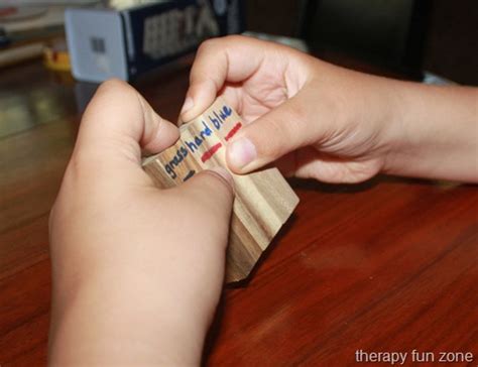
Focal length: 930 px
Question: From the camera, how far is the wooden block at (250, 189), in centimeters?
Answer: 44.1 centimeters

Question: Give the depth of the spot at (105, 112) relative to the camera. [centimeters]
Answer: 40.0 centimeters

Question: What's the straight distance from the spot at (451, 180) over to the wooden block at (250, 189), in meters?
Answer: 0.141 meters

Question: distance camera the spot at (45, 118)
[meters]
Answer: 0.617 meters

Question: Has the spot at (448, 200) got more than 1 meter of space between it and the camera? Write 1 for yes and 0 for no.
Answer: 0

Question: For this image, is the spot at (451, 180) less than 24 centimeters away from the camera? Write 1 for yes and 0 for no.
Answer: 0

